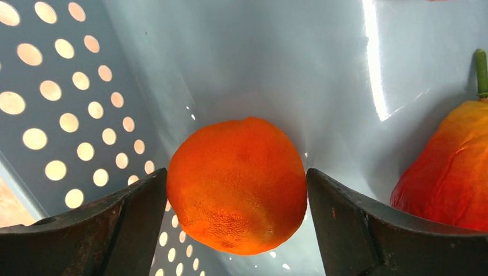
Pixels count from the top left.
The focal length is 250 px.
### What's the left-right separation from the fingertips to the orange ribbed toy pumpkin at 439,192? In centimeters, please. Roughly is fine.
Right by 9 cm.

